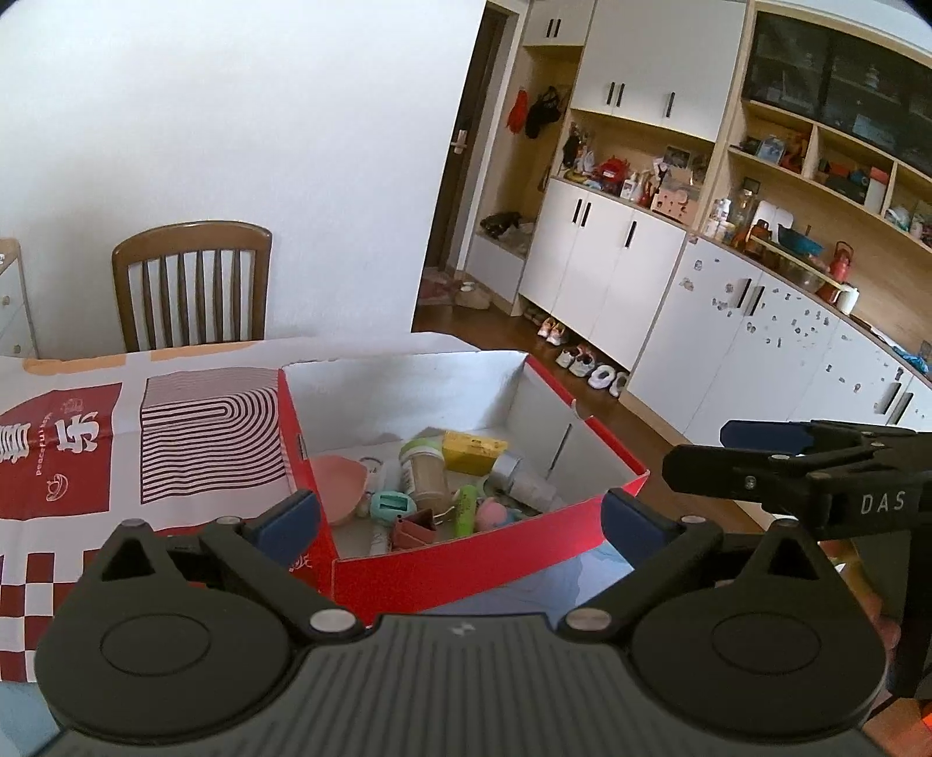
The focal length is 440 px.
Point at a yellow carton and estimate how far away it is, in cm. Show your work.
Pixel: (467, 453)
Endpoints: (469, 474), (476, 436)
Span in pixels = sqrt((476 - 469)^2 + (474 - 436)^2) = 39 px
Physical span: about 4.2 cm
Depth = focal length * physical span / span in pixels = 440 * 4.2 / 39 = 47.4 cm
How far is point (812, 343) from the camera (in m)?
1.36
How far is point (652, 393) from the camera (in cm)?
208.8
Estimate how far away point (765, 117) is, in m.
1.41
